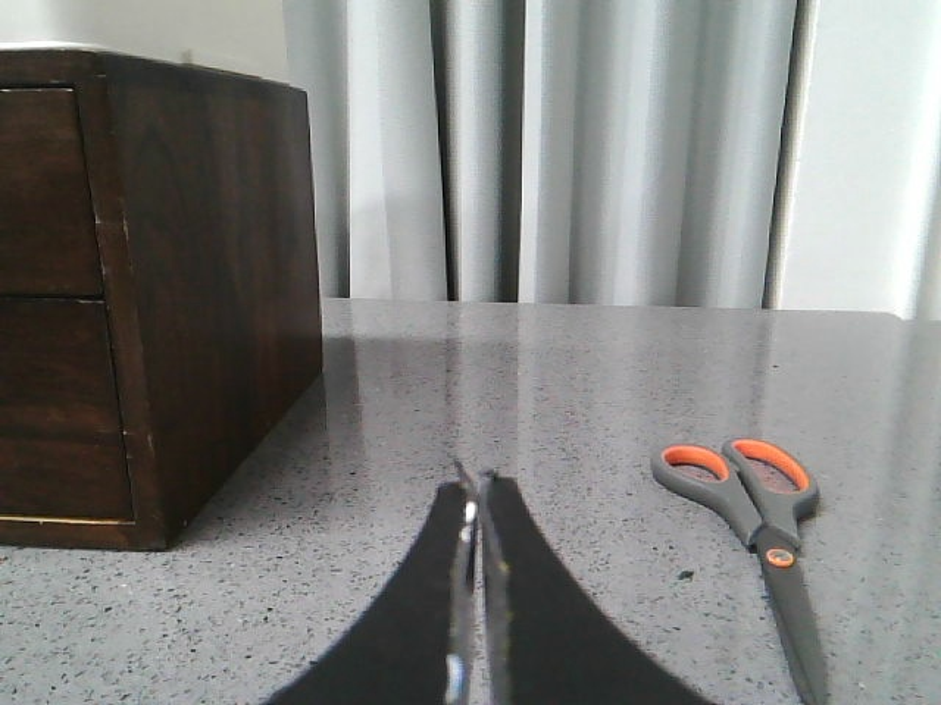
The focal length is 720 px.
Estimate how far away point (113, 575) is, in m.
0.30
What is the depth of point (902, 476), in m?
0.39
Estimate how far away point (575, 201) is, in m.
0.75
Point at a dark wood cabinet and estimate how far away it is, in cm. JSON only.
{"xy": [206, 281], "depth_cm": 34.6}
